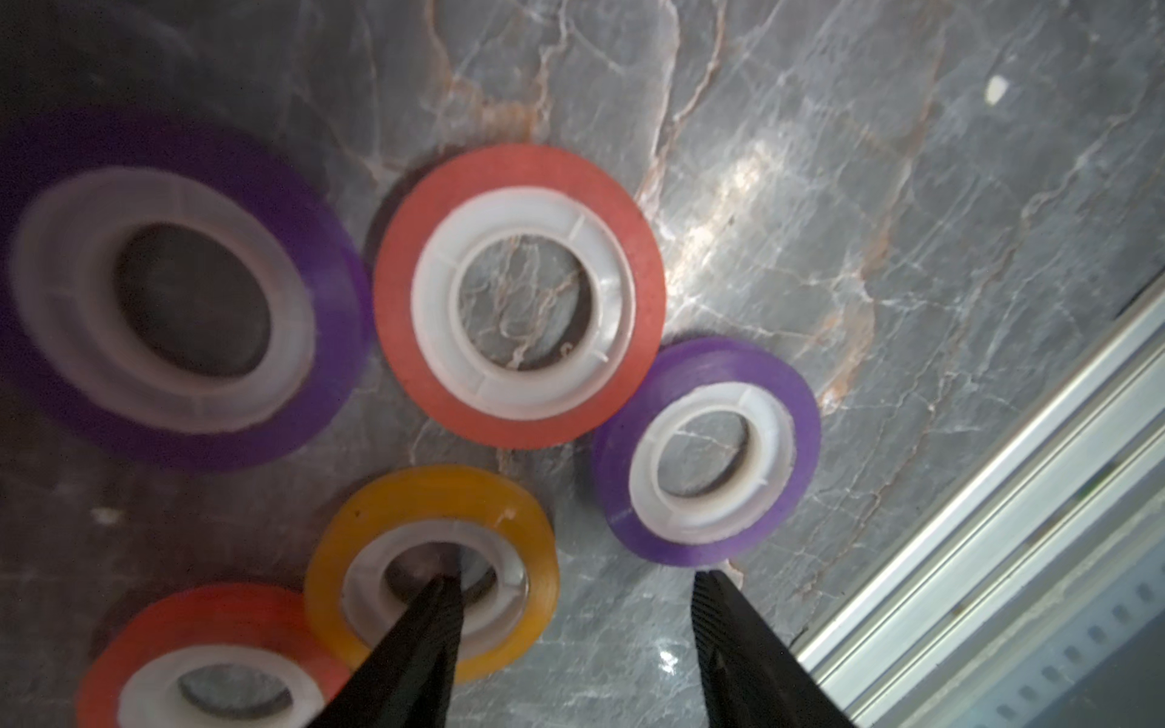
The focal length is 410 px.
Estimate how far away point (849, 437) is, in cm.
10.7
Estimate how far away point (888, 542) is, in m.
0.123
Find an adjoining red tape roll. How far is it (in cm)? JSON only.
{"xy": [507, 190], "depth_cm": 6.6}
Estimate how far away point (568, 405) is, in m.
0.082
